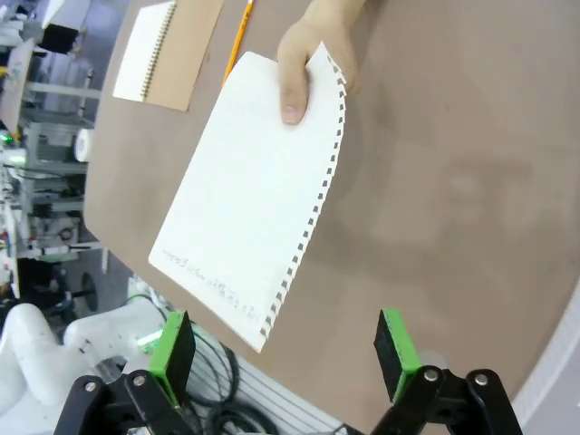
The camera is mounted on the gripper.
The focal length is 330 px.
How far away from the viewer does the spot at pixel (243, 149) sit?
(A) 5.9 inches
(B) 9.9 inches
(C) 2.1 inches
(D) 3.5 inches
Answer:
B
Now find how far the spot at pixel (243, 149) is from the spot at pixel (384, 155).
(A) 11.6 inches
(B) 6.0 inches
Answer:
B
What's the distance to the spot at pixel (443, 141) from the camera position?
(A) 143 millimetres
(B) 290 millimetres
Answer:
B
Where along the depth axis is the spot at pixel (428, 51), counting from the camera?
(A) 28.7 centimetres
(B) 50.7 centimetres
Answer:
A
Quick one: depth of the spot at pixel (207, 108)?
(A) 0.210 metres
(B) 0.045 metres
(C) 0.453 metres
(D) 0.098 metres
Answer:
C
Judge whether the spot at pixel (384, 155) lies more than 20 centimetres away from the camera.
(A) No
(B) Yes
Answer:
B
